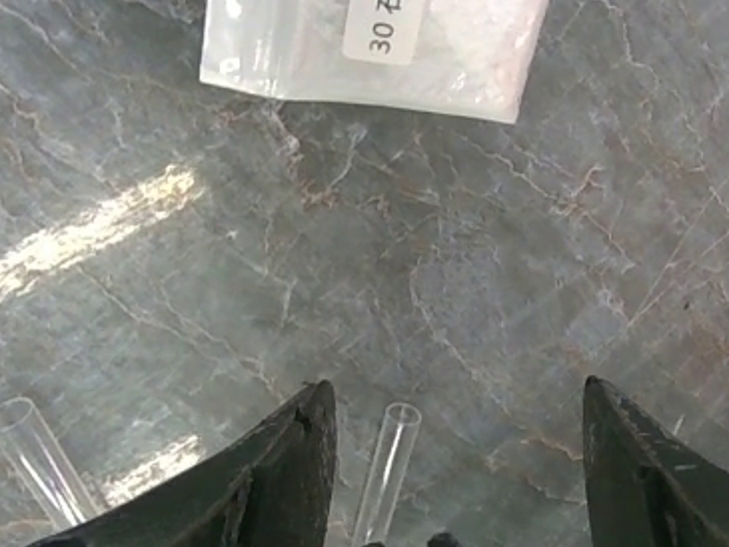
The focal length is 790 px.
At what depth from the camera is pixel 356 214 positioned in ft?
0.79

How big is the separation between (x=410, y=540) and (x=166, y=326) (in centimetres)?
14.9

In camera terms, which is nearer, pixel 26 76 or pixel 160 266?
pixel 26 76

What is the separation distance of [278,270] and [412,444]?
0.10 metres

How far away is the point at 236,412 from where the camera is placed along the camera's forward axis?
0.26 meters

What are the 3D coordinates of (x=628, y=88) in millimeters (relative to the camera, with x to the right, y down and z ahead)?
(87, -61, 250)

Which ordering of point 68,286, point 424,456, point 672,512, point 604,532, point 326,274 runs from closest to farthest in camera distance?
point 672,512 → point 604,532 → point 68,286 → point 326,274 → point 424,456

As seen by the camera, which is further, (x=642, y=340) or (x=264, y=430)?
(x=642, y=340)

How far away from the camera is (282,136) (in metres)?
0.22

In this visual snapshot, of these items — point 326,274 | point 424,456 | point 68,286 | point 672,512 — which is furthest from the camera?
point 424,456

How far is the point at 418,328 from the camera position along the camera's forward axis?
0.888 feet

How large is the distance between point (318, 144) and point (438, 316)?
0.08 meters

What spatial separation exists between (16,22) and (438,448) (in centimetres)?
20.0

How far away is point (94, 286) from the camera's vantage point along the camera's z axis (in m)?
0.23

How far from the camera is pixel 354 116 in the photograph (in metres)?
0.23

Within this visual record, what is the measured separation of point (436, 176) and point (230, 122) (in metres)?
0.07

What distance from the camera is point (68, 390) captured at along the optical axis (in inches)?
9.42

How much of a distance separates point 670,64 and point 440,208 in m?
0.09

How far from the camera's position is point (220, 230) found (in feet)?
0.75

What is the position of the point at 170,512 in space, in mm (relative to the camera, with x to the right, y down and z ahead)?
(-21, 26, 87)

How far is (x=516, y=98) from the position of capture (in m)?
0.24

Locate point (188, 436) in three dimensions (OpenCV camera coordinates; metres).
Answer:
(-0.056, 0.053, 0.262)
